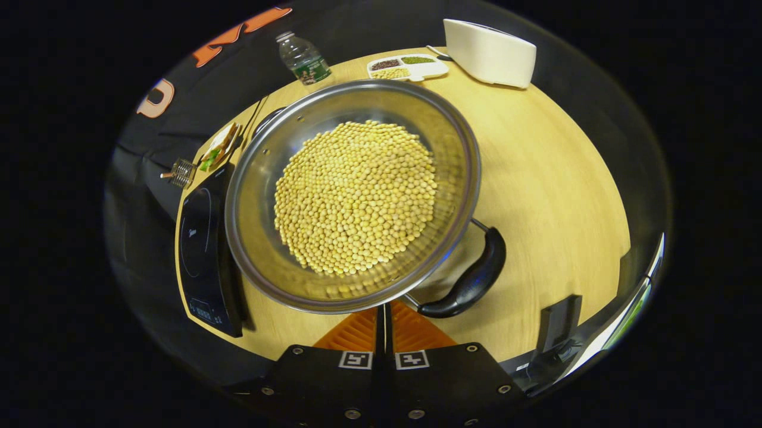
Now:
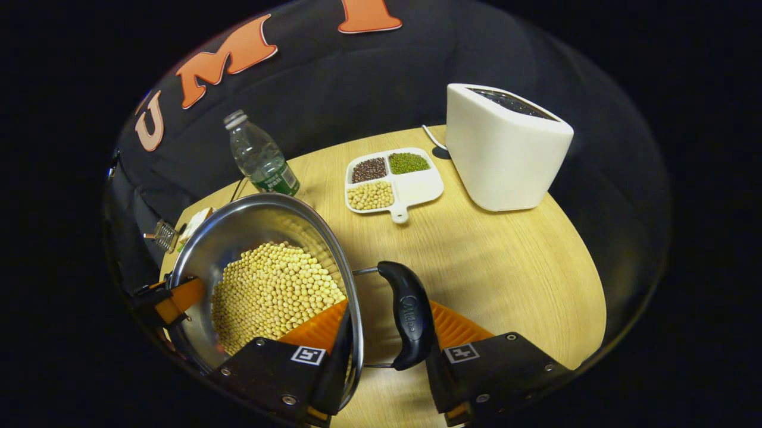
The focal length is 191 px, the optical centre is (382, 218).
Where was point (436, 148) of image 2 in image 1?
[439, 56]
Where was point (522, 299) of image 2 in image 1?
[527, 135]
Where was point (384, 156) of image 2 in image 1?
[397, 58]
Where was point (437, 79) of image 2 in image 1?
[436, 14]
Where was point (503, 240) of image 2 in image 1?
[501, 99]
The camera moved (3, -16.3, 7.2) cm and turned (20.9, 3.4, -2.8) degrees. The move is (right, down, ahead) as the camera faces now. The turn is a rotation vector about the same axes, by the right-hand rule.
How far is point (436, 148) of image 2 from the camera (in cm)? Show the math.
Match in image 1: (439, 56)
Lens distortion: too large to triangulate
Depth ~ 39.2 cm
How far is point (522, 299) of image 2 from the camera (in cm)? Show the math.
Match in image 1: (527, 135)
Lens distortion: too large to triangulate
Depth ~ 16.9 cm
